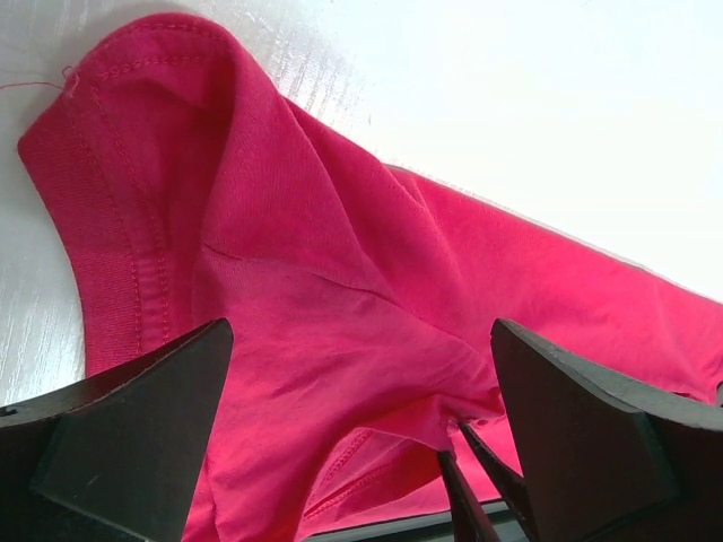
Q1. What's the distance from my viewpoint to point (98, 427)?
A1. About 7.8 cm.

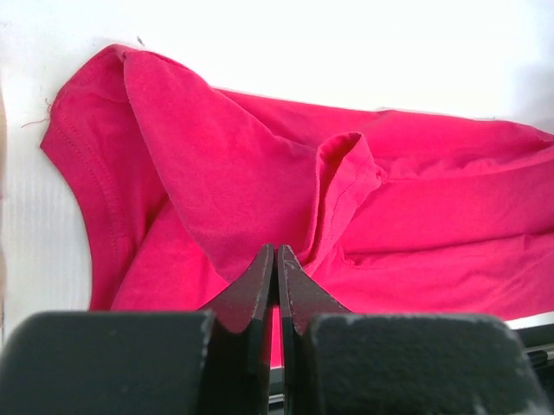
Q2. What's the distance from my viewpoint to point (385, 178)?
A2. About 32.9 cm.

